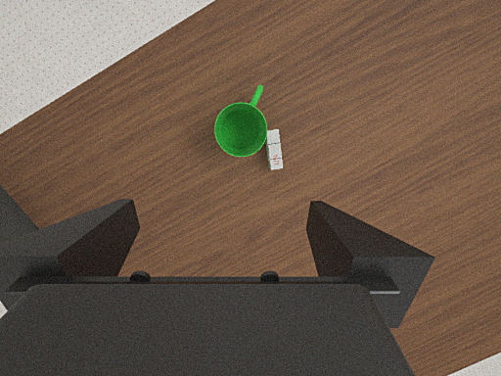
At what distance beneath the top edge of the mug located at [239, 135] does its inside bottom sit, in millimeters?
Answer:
99
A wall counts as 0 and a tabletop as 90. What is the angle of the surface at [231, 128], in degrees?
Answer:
90
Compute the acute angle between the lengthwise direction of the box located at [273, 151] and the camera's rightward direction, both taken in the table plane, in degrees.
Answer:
81
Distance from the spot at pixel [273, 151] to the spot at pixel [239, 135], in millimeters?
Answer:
75
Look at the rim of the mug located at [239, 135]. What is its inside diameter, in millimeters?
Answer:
79
